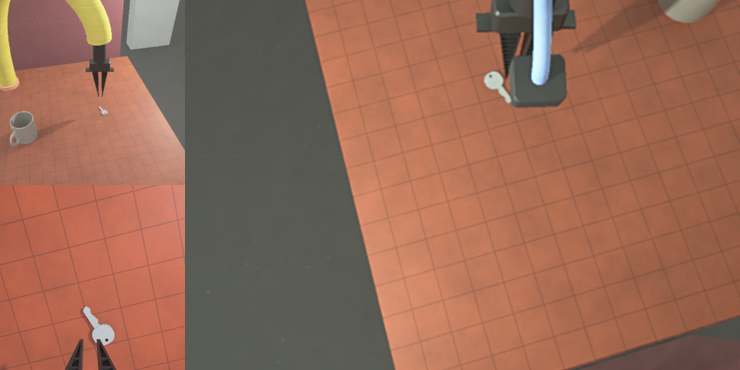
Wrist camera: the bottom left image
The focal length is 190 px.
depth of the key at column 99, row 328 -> 0.213 meters
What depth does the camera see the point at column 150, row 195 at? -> 0.194 meters
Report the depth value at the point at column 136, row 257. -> 0.204 meters
